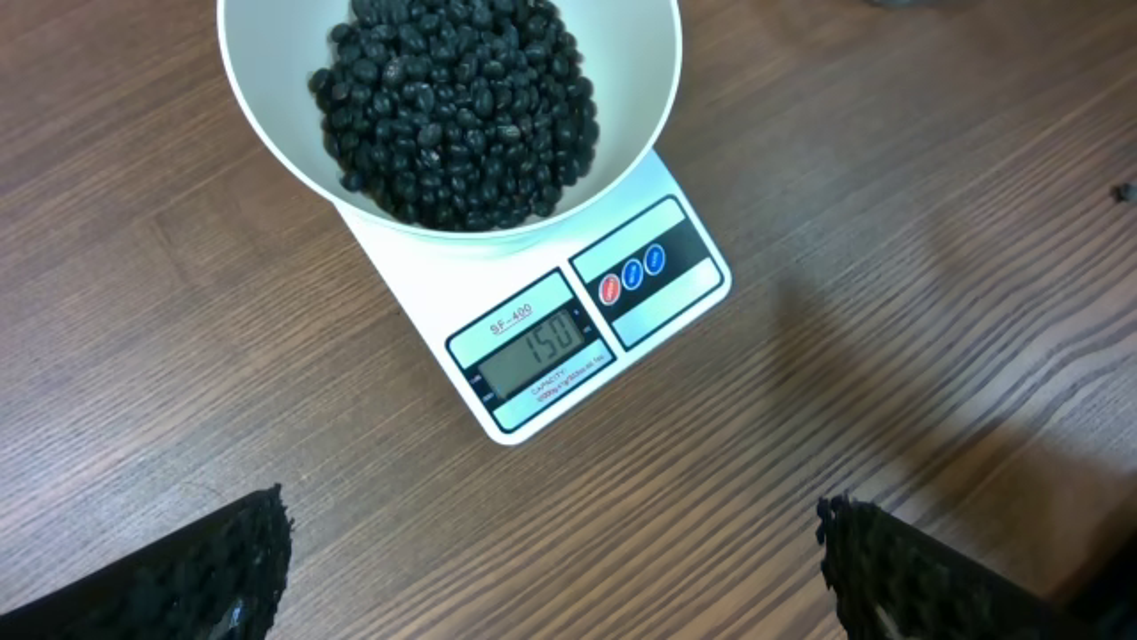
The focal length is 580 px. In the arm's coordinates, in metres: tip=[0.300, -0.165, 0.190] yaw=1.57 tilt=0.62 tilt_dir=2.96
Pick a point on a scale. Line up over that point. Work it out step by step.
Scale: pixel (539, 319)
Where the gripper would land: (518, 447)
Error right in the image ≈ 0.008 m
Error up in the image ≈ 0.062 m
Image right, in the arm's axes = (cos(yaw), sin(yaw)) = (cos(1.57), sin(1.57)) = (0.001, 1.000)
Image up, in the arm's axes = (-sin(yaw), cos(yaw)) = (-1.000, 0.001)
Move = error right × image right + error up × image up = 0.008 × (0.001, 1.000) + 0.062 × (-1.000, 0.001) = (-0.062, 0.008) m
Target = tip + move = (0.300, -0.165) + (-0.062, 0.008) = (0.238, -0.157) m
Length of the move = √((-0.062)² + 0.008²) = 0.063 m
Already lined up (within 0.02 m)? 0.063 ≥ 0.02, so no
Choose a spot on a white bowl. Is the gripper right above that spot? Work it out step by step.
White bowl: pixel (270, 29)
Where the gripper would land: (518, 447)
Error right in the image ≈ -0.104 m
Error up in the image ≈ 0.164 m
Image right, in the arm's axes = (cos(yaw), sin(yaw)) = (cos(1.57), sin(1.57)) = (0.001, 1.000)
Image up, in the arm's axes = (-sin(yaw), cos(yaw)) = (-1.000, 0.001)
Move = error right × image right + error up × image up = -0.104 × (0.001, 1.000) + 0.164 × (-1.000, 0.001) = (-0.164, -0.104) m
Target = tip + move = (0.300, -0.165) + (-0.164, -0.104) = (0.136, -0.269) m
Length of the move = √((-0.164)² + (-0.104)²) = 0.194 m
Lined up (within 0.02 m)? 0.194 ≥ 0.02, so no
